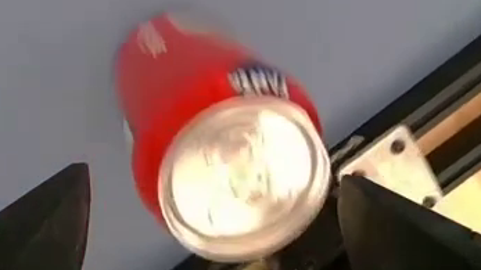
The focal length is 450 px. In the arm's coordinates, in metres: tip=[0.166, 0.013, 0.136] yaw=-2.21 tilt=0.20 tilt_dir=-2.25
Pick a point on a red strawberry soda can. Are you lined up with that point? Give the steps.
Red strawberry soda can: at (218, 148)
Spot straight below the gripper: (210, 171)
Gap right in the picture ≈ 0.003 m
Gap up in the picture ≈ 0.006 m
Picture right, in the arm's axes = (cos(yaw), sin(yaw)) = (cos(-2.21), sin(-2.21)) = (-0.597, -0.803)
Picture up, in the arm's axes = (-sin(yaw), cos(yaw)) = (0.803, -0.597)
Move = gap right × picture right + gap up × picture up = 0.003 × (-0.597, -0.803) + 0.006 × (0.803, -0.597) = (0.003, -0.006) m
New position = tip + move = (0.166, 0.013) + (0.003, -0.006) = (0.169, 0.007) m
Length of the move = √(0.003² + (-0.006)²) = 0.007 m
Lined up (within 0.02 m)? 0.007 < 0.02, so yes
